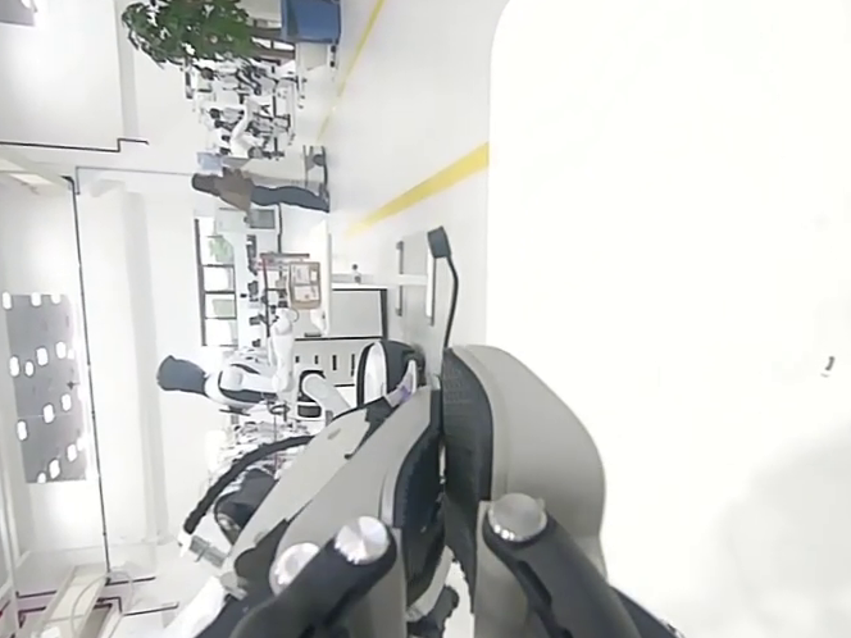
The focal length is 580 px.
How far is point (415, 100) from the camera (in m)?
3.248
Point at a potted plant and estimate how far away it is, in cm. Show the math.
Location: (178, 30)
Opposite edges: (128, 32), (260, 27)
Span in the image = √((260 − 128)² + (32 − 27)²) = 132 px
Physical span ≈ 107.5 cm
Depth = focal length × physical span ÷ span in the image = 580 × 107.5 ÷ 132 = 472.3 cm
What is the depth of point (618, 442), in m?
0.491
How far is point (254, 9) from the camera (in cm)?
493.1
